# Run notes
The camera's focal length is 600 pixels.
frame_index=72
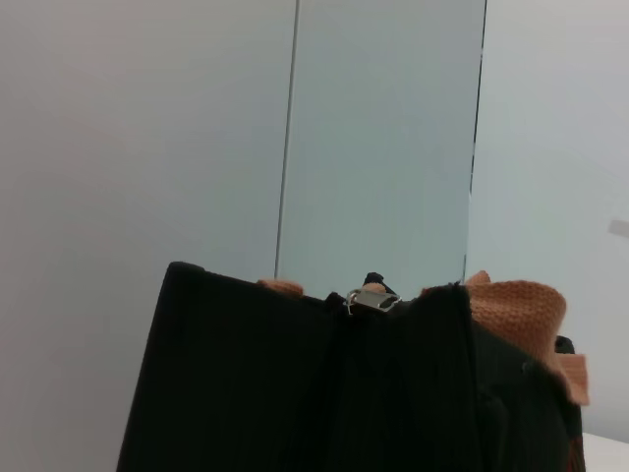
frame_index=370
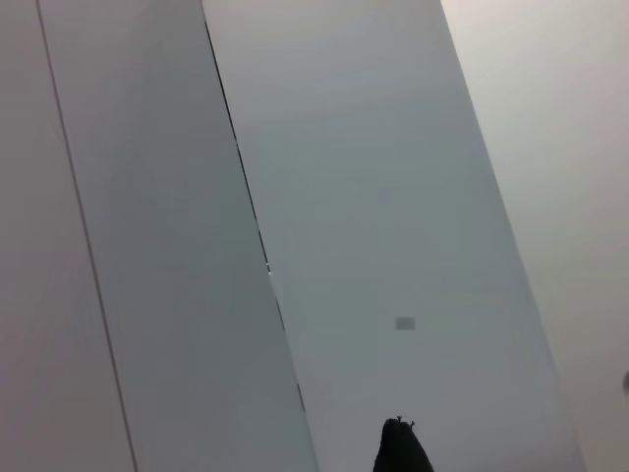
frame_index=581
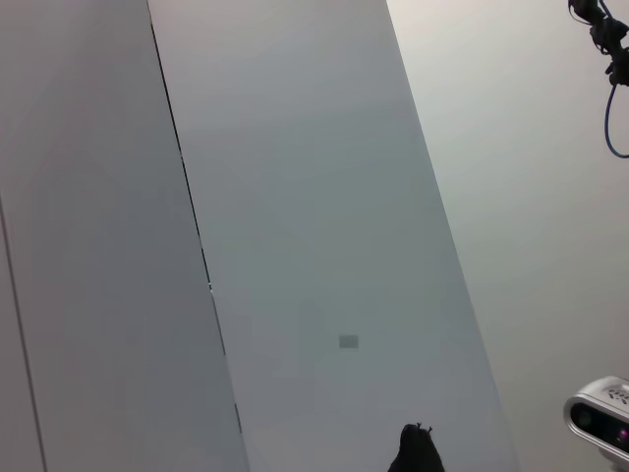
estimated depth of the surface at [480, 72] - 2.177 m
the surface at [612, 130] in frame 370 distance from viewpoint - 2.055 m
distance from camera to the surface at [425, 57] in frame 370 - 0.990 m
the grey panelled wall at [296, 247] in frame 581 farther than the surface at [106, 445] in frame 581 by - 0.319 m
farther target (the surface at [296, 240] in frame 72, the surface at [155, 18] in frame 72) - the surface at [296, 240] in frame 72
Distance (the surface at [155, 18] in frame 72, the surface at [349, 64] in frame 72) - 0.247 m
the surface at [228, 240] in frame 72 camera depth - 0.498 m
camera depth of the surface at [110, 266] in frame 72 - 0.412 m
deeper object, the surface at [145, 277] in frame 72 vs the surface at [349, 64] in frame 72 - the surface at [349, 64] in frame 72
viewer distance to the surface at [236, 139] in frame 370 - 1.029 m
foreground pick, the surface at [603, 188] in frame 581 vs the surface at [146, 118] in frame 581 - the surface at [146, 118] in frame 581
